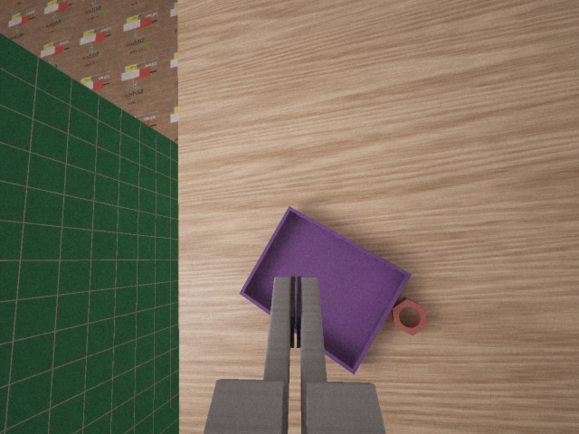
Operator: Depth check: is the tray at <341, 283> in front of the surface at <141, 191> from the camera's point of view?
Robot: yes
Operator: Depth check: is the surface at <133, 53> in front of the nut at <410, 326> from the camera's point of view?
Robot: no
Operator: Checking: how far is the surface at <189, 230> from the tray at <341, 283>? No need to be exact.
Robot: about 131 mm
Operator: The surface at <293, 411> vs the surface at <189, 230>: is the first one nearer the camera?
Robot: yes
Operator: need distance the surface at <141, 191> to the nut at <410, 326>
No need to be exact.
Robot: about 673 mm
